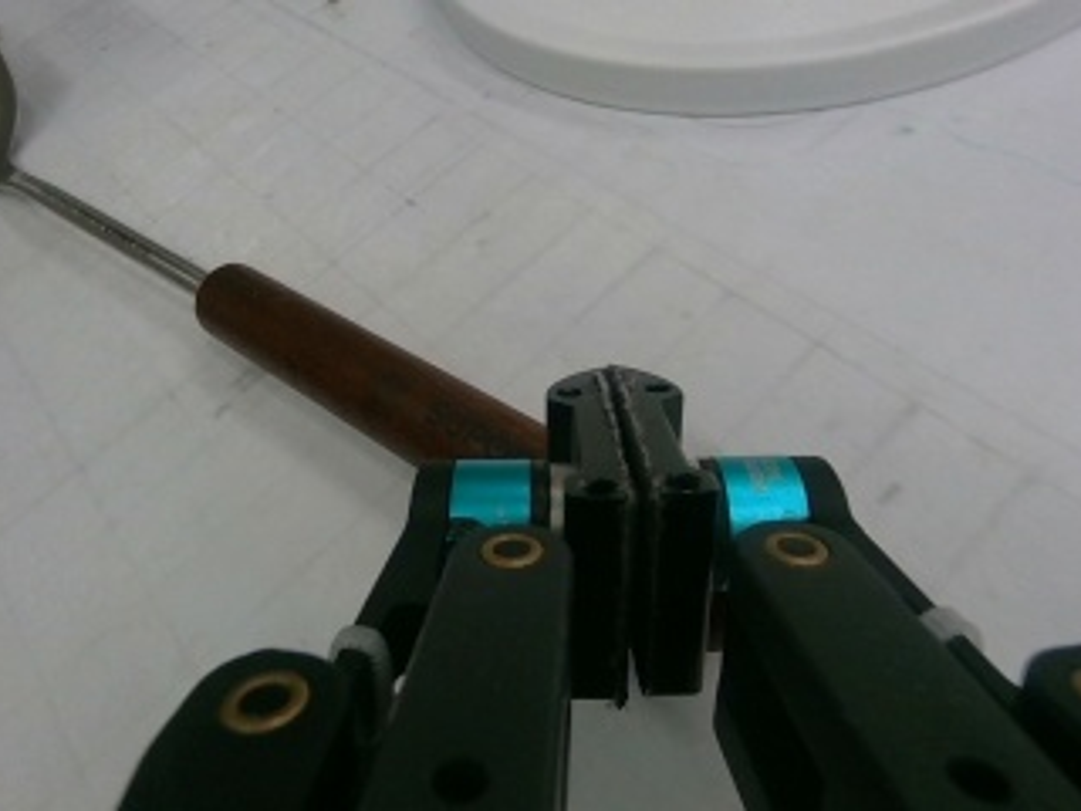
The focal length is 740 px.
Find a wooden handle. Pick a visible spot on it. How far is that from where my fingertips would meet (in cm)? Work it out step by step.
Where the fingertips would meet: at (589, 446), depth ≈ 11.2 cm
Wooden handle: at (336, 363), depth ≈ 14.1 cm
Forward = object depth − fingertip depth = 14.1 − 11.2 = 2.9 cm
Right of the fingertips ≈ -4.6 cm
Down from the fingertips ≈ -1.4 cm
Total distance = √(forward² + right² + down²) = √(2.9² + (-4.6)² + (-1.4)²) = 5.6 cm
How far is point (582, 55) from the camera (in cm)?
17.6
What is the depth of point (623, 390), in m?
0.098
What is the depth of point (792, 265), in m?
0.144
